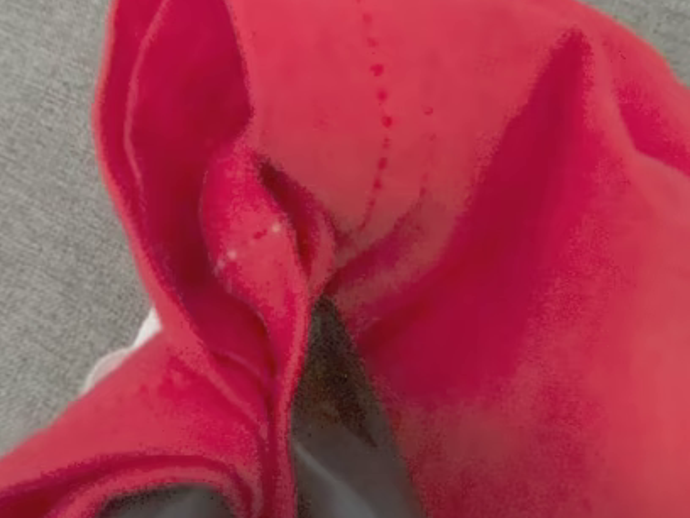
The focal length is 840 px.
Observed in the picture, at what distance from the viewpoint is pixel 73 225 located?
16.2 cm

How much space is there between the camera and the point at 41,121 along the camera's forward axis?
16.6 centimetres

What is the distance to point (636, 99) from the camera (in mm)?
134

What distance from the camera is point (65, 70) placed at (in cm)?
16.7

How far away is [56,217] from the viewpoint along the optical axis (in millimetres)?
163

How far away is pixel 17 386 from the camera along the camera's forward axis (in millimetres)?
160

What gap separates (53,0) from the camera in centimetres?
16.9
